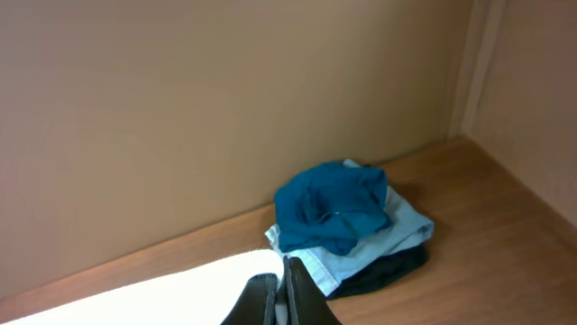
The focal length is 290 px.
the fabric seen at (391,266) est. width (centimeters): 4.8
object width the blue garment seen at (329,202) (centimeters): 23.0
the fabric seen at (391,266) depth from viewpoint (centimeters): 55.4
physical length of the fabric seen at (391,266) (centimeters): 20.3
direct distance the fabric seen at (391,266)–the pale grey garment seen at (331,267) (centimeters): 11.4
